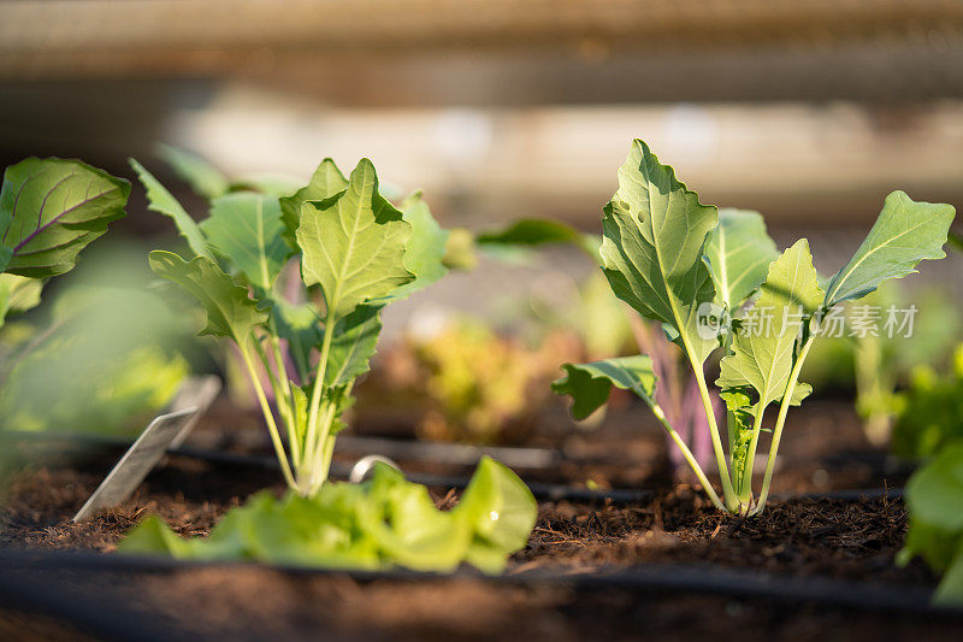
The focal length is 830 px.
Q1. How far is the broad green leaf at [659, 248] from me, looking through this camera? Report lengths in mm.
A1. about 306 mm

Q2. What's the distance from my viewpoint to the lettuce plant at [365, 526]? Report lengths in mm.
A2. about 251 mm

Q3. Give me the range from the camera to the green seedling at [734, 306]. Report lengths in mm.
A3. about 336 mm

